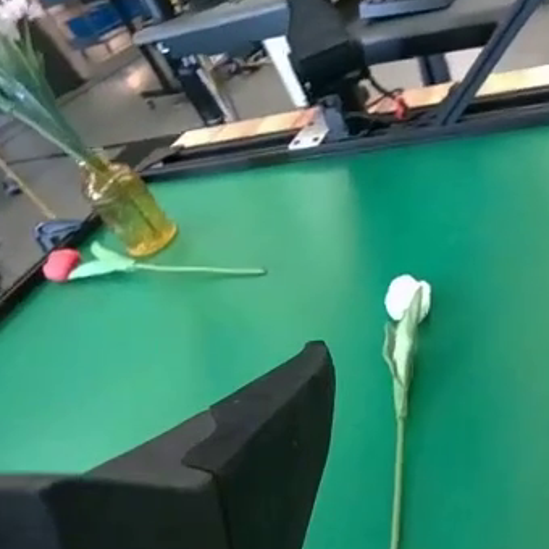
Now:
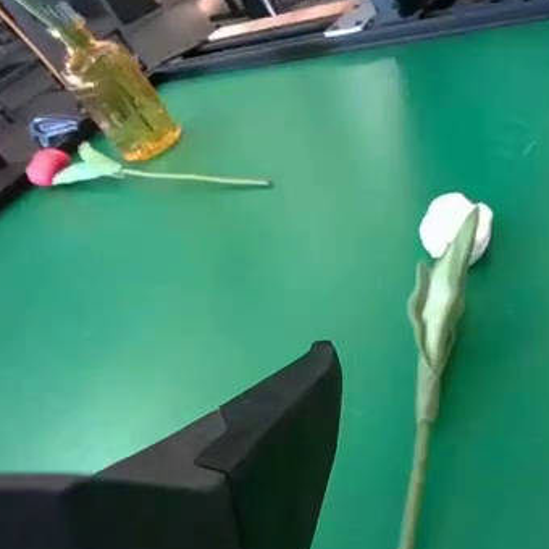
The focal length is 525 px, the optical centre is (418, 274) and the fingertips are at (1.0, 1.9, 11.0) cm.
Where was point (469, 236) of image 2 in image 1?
[417, 304]
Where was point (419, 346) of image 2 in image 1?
[393, 374]
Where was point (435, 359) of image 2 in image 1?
[404, 380]
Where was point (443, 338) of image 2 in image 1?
[408, 367]
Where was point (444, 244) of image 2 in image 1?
[402, 311]
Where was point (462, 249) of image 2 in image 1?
[413, 313]
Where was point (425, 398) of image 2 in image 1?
[401, 403]
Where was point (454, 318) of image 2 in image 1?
[412, 356]
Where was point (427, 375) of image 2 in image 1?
[400, 390]
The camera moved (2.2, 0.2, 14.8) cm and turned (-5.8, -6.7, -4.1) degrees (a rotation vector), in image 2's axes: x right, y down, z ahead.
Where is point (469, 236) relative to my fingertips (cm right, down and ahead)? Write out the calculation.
In image 1: (417, 304)
Lens distortion: small
Corrected for the turn = (417, 304) rotated by (5.8, 6.7, 4.1) degrees = (478, 253)
Parallax in y = 253 - 236 = 17 px
Pixels from centre = 253 - 274 = -21 px
Depth = (focal length * move down - pixels from centre * move ahead) / parallax = (525 * 0.2 - (-21) * 14.8) / 17 = (105 - (-310.8)) / 17 = 415.8 / 17 = 24.5 cm
Right of the camera = (x - centre x) * depth / focal length = (469 - 418) * 24.5 / 525 = 2.4 cm
Down from the camera = (y - centre y) * depth / focal length = (236 - 274) * 24.5 / 525 = -1.8 cm
From the fingertips = (right, down, depth) - fingertips = (2.4, -1.8, 24.5) - (1.0, 1.9, 11.0) = (1.4, -3.7, 13.5) cm
Is that point where the fingertips would close? no
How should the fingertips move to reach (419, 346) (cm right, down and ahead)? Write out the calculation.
In image 1: (393, 374)
Lens distortion: small
Corrected for the turn = (393, 374) rotated by (5.8, 6.7, 4.1) degrees = (449, 320)
Parallax in x = 449 - 419 = 30 px
Pixels from centre = 449 - 418 = 31 px
Depth = (focal length * move right - pixels from centre * move ahead) / parallax = (525 * 2.2 - 31 * 14.8) / 30 = (1155 - 458.8) / 30 = 696.2 / 30 = 23.2 cm
Right of the camera = (x - centre x) * depth / focal length = (419 - 418) * 23.2 / 525 = 0.0 cm
Down from the camera = (y - centre y) * depth / focal length = (346 - 274) * 23.2 / 525 = 3.2 cm
From the fingertips = (right, down, depth) - fingertips = (0.0, 3.2, 23.2) - (1.0, 1.9, 11.0) = (-1.0, 1.3, 12.2) cm
Is that point where the fingertips would close? no
